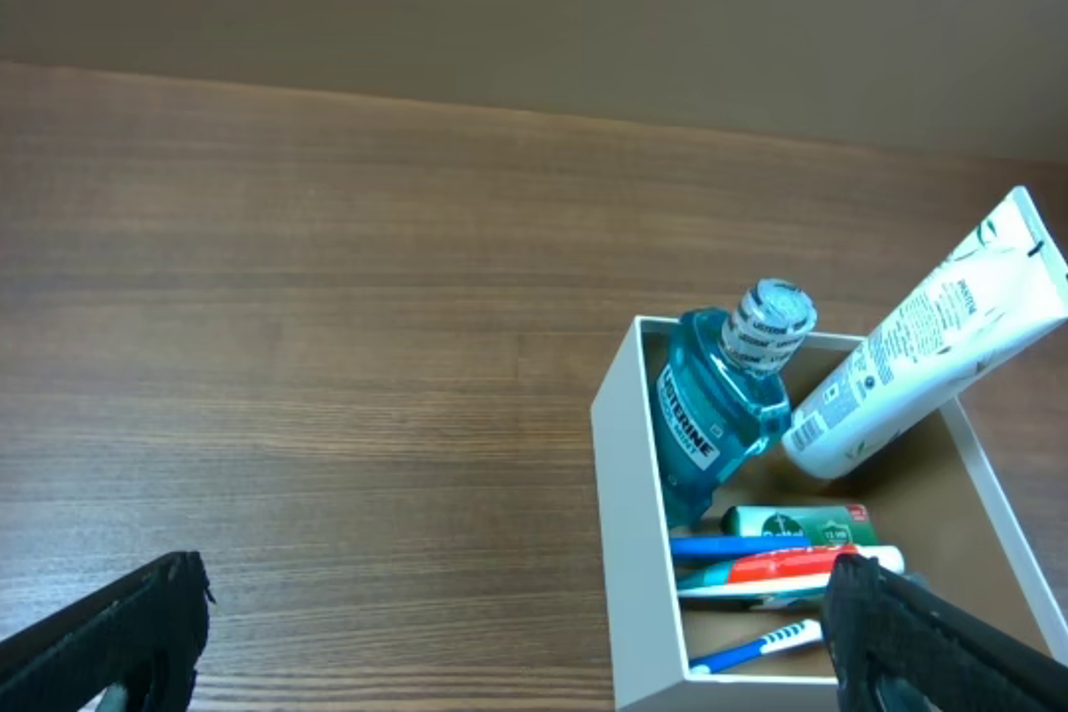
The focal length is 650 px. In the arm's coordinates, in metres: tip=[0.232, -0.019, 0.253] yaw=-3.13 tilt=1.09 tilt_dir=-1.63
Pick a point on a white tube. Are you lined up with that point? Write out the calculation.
White tube: at (999, 293)
Going straight down, the gripper lands: below the image
Error right in the image ≈ 0.228 m
Error up in the image ≈ 0.163 m
Image right, in the arm's axes = (cos(yaw), sin(yaw)) = (cos(-3.13), sin(-3.13)) = (-1.000, -0.012)
Image up, in the arm's axes = (-sin(yaw), cos(yaw)) = (0.012, -1.000)
Move = error right · image right + error up · image up = 0.228 · (-1.000, -0.012) + 0.163 · (0.012, -1.000) = (-0.226, -0.166) m
Target = tip + move = (0.232, -0.019) + (-0.226, -0.166) = (0.006, -0.185) m
Distance to move = √((-0.226)² + (-0.166)²) = 0.280 m
Lined up (within 0.02 m)? 0.280 ≥ 0.02, so no
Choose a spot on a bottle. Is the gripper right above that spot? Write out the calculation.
Bottle: at (718, 392)
Going straight down, the gripper lands: below the image
Error right in the image ≈ 0.116 m
Error up in the image ≈ 0.137 m
Image right, in the arm's axes = (cos(yaw), sin(yaw)) = (cos(-3.13), sin(-3.13)) = (-1.000, -0.012)
Image up, in the arm's axes = (-sin(yaw), cos(yaw)) = (0.012, -1.000)
Move = error right · image right + error up · image up = 0.116 · (-1.000, -0.012) + 0.137 · (0.012, -1.000) = (-0.114, -0.138) m
Target = tip + move = (0.232, -0.019) + (-0.114, -0.138) = (0.118, -0.157) m
Distance to move = √((-0.114)² + (-0.138)²) = 0.179 m
Lined up (within 0.02 m)? 0.179 ≥ 0.02, so no
